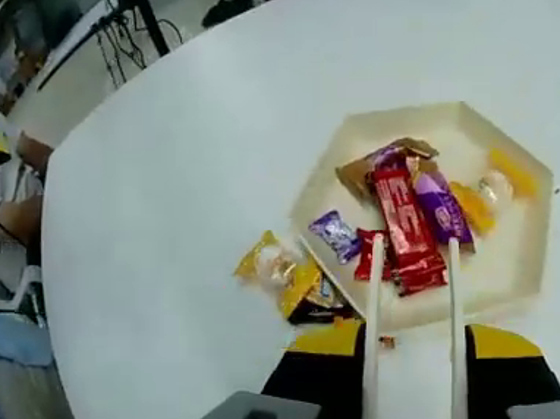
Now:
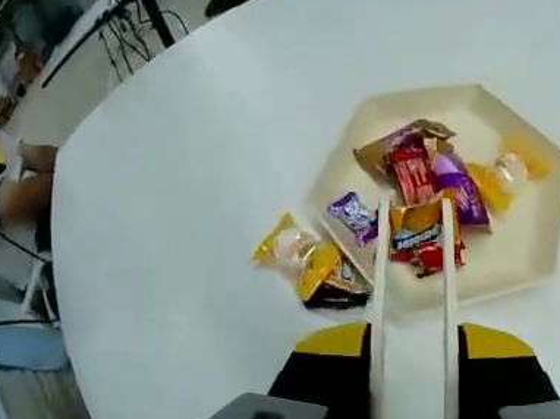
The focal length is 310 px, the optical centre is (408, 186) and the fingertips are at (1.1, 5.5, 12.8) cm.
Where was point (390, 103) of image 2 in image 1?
[372, 122]
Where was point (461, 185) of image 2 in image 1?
[443, 204]
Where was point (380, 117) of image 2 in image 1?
[362, 136]
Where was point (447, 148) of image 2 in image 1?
[431, 167]
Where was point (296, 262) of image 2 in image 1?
[277, 278]
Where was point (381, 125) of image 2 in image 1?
[364, 144]
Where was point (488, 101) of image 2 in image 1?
[473, 119]
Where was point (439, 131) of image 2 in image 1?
[422, 149]
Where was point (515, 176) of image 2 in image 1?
[499, 195]
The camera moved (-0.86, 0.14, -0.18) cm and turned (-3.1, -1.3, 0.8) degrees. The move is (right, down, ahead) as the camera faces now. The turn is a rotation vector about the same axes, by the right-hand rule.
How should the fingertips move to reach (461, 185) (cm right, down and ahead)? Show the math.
Same point in image 1: (443, 204)
Lens distortion: small
Without the rotation = (443, 204) rotated by (3.1, 1.3, -0.8) degrees = (450, 187)
Parallax in x = 450 - 461 = -11 px
Pixels from centre = 450 - 408 = 42 px
Depth = (focal length * move right - pixels from centre * move ahead) / parallax = (310 * (-0.86) - 42 * (-0.18)) / (-11) = (-266.6 - (-7.56)) / (-11) = -259.04 / (-11) = 23.5 cm
Right of the camera = (x - centre x) * depth / focal length = (461 - 408) * 23.5 / 310 = 4.0 cm
Down from the camera = (y - centre y) * depth / focal length = (185 - 186) * 23.5 / 310 = -0.1 cm
From the fingertips = (right, down, depth) - fingertips = (4.0, -0.1, 23.5) - (1.1, 5.5, 12.8) = (2.9, -5.6, 10.7) cm
Would closing now pinch that exact spot? no
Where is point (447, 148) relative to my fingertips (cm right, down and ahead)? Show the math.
Same point in image 1: (431, 167)
Lens distortion: small
Without the rotation = (431, 167) rotated by (3.1, 1.3, -0.8) degrees = (438, 150)
Parallax in x = 438 - 447 = -9 px, too small to triangulate
Depth by eye: about 26.3 cm
Right of the camera = (x - centre x) * depth / focal length = (447 - 408) * 26.3 / 310 = 3.3 cm
Down from the camera = (y - centre y) * depth / focal length = (148 - 186) * 26.3 / 310 = -3.2 cm
From the fingertips = (right, down, depth) - fingertips = (3.3, -3.2, 26.3) - (1.1, 5.5, 12.8) = (2.2, -8.7, 13.5) cm
Would closing now pinch that exact spot? no
